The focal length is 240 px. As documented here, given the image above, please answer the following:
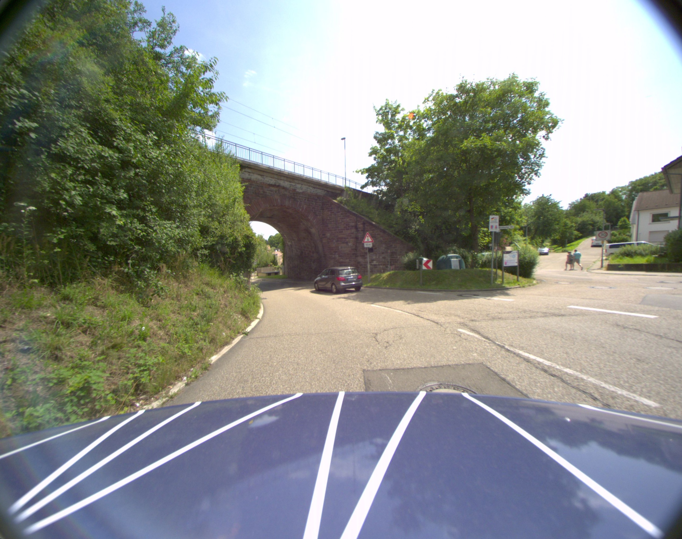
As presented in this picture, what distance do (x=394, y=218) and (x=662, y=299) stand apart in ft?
50.8

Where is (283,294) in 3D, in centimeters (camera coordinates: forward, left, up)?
(1731, 427, -157)

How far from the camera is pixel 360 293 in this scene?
47.1 feet

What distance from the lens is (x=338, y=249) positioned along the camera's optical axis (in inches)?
876

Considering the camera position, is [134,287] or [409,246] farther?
[409,246]

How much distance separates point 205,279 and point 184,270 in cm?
136

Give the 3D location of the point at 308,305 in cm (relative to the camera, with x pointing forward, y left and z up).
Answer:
(1133, 162, -157)

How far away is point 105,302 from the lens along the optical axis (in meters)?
4.05

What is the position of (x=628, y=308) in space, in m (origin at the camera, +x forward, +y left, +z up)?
(6.60, -7.89, -1.01)

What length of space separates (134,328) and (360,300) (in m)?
8.93

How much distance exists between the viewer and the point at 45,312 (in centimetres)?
316

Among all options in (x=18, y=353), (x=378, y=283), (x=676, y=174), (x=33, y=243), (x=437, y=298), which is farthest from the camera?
(x=676, y=174)

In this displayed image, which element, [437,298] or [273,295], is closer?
[437,298]

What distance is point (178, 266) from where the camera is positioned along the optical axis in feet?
21.3

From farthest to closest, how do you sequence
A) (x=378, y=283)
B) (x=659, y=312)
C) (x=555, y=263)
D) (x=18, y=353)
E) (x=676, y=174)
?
(x=555, y=263) → (x=676, y=174) → (x=378, y=283) → (x=659, y=312) → (x=18, y=353)

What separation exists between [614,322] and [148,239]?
412 inches

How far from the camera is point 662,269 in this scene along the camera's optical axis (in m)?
15.0

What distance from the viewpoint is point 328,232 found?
23.0m

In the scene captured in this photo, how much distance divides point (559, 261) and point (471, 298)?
28.4 meters

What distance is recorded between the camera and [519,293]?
10.5 meters

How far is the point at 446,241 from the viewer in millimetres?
22505

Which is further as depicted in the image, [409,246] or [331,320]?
[409,246]

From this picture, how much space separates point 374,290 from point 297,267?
16.0 meters
